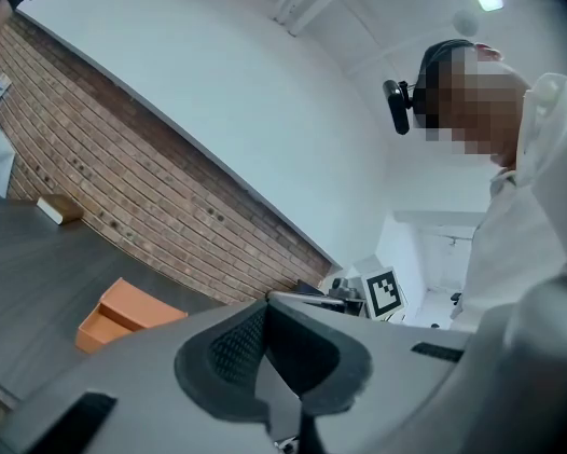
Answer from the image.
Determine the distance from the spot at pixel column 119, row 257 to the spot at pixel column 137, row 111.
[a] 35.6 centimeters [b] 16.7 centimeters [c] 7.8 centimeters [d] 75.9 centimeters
[d] 75.9 centimeters
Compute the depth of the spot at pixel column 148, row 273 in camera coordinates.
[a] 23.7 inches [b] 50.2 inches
[a] 23.7 inches
